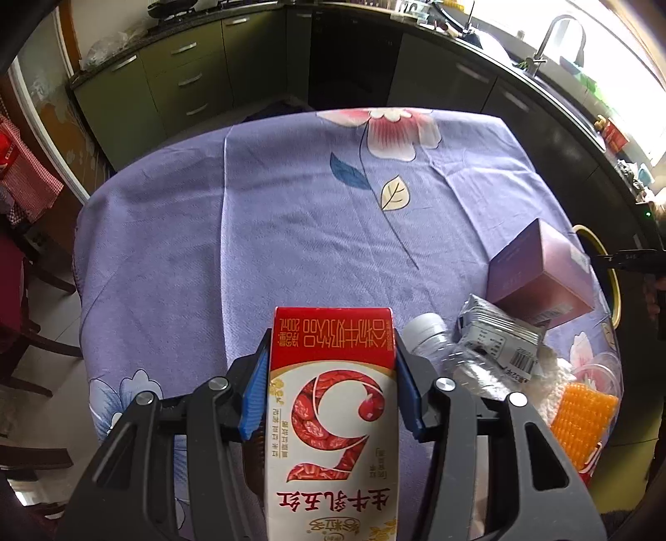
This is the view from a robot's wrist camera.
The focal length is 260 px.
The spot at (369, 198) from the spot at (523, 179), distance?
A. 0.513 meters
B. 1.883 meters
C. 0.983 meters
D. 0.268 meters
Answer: D
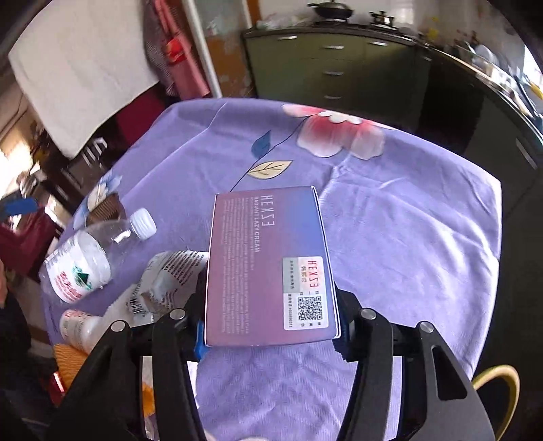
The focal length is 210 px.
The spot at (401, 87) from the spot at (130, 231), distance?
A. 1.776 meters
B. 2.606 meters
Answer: A
